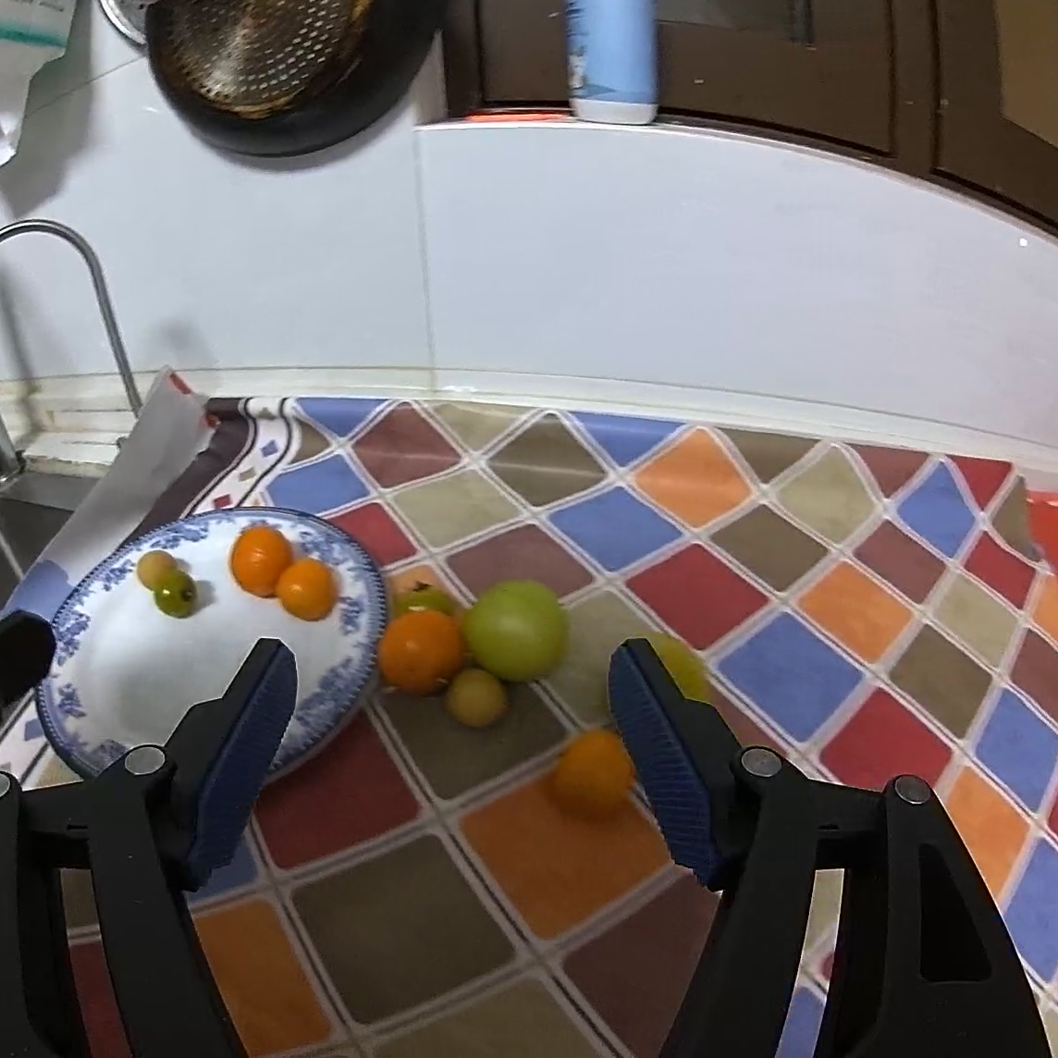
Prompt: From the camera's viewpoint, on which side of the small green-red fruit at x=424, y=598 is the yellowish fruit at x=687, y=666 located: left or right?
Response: right

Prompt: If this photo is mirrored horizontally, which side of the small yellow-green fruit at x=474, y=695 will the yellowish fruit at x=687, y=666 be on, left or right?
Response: left

